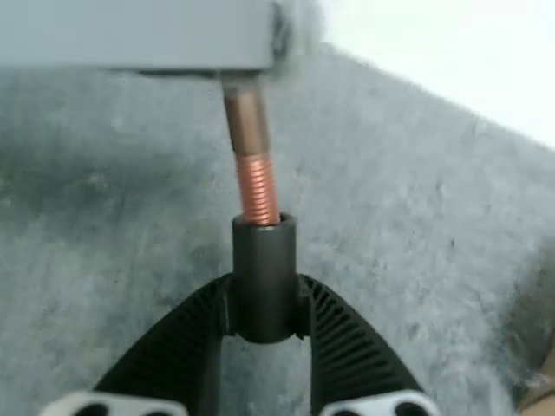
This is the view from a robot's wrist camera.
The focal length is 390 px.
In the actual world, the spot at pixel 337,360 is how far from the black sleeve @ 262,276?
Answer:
approximately 3.1 cm
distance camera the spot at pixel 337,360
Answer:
approximately 8.9 cm
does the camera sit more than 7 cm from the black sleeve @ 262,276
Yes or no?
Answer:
yes
